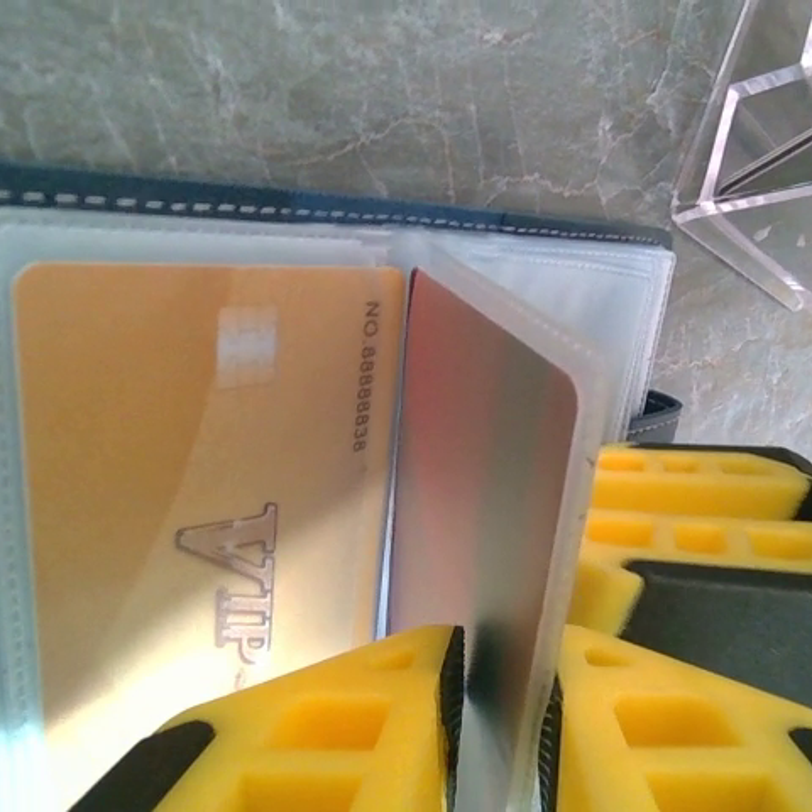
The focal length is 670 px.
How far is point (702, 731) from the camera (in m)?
0.069
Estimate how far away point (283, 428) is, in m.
0.096
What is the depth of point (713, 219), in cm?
16.5
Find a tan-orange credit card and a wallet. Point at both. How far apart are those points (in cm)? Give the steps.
Tan-orange credit card: at (210, 405), depth ≈ 8.8 cm
Wallet: at (278, 430), depth ≈ 9.6 cm
Difference in the image plane ≈ 0.7 cm
Depth difference = 9.6 − 8.8 = 0.8 cm
Straight-line distance = √(difference in the image plane² + depth difference²) = √(0.7² + 0.8²) = 1.1 cm
